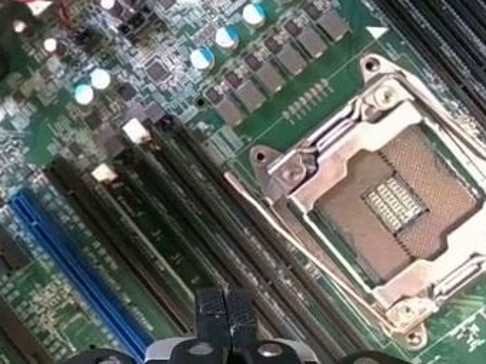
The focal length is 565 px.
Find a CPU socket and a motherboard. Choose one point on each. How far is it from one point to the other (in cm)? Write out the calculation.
CPU socket: at (396, 206), depth ≈ 21.9 cm
Motherboard: at (296, 13), depth ≈ 22.2 cm
Gap across the image ≈ 8.5 cm
Depth gap = 22.2 - 21.9 = 0.3 cm
Distance = sqrt(gap across the image^2 + depth gap^2) = sqrt(8.5^2 + 0.3^2) = 8.5 cm
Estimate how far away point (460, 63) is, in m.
0.214
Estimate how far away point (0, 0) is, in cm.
21.6
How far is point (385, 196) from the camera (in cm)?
21.9
